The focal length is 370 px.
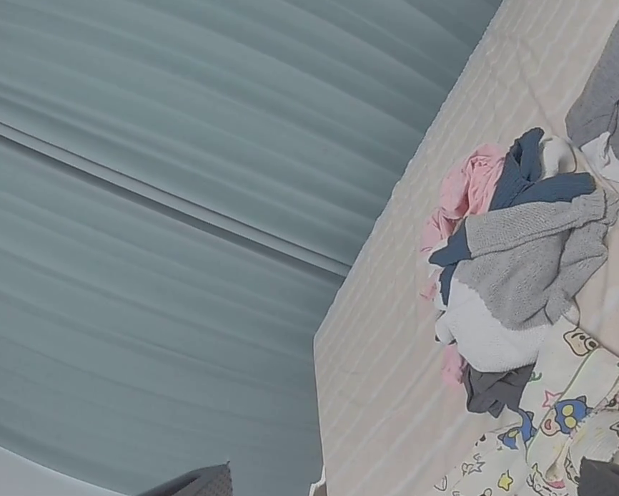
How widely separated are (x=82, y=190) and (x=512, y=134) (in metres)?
1.419

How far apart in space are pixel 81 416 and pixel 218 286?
0.989 meters

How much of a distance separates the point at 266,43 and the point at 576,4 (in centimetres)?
97.6

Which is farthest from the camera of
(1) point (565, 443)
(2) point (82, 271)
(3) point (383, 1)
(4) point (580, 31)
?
(2) point (82, 271)

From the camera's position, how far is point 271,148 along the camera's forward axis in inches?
52.41

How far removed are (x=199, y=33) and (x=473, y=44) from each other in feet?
3.277

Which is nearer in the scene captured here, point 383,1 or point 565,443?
point 565,443

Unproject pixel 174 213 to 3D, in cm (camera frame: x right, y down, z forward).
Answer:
(-49.9, -12.9, 137.6)

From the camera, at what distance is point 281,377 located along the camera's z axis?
161.3 cm

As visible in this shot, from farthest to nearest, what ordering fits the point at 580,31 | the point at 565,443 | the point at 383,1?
the point at 383,1
the point at 580,31
the point at 565,443

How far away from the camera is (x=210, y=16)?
1192mm

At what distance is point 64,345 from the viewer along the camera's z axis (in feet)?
4.895

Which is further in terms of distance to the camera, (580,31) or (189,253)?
(189,253)

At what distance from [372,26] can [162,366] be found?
1586 mm

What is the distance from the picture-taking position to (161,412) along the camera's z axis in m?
1.613

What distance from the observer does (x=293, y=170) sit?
4.454ft

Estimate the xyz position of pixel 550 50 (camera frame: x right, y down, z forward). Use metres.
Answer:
(0.450, -0.406, 0.585)

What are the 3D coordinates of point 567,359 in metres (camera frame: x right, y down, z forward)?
(0.251, 0.109, 0.297)

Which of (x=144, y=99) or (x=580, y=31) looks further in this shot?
(x=144, y=99)

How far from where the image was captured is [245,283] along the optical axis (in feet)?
4.830

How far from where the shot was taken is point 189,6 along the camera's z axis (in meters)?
1.178

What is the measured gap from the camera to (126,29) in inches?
46.71

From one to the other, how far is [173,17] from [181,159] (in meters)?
0.496
